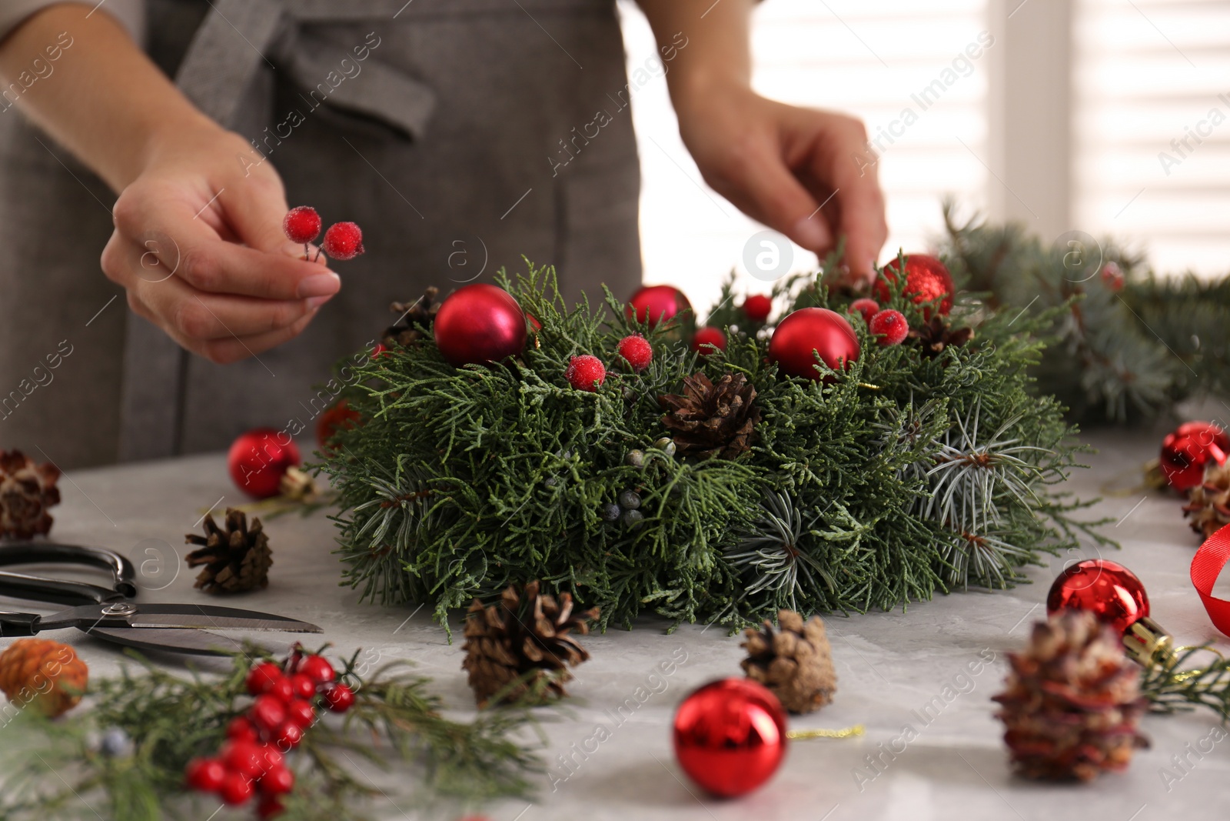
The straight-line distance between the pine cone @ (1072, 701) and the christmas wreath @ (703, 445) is 182 mm.
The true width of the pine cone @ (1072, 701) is 47 mm.
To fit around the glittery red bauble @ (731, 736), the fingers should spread 36 mm.
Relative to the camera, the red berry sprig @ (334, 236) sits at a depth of 594 mm.
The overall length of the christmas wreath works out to 302 mm.
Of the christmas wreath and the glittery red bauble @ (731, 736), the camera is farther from the christmas wreath.
